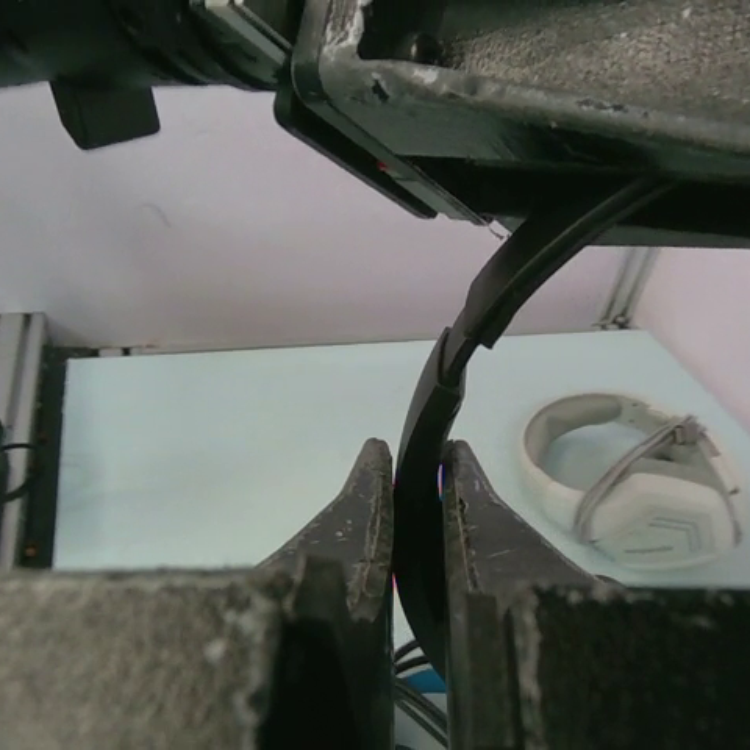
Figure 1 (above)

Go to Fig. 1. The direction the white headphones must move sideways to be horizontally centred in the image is left.
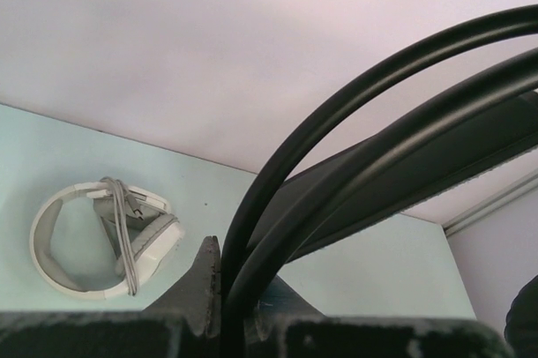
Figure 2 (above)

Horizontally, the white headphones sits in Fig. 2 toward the left.
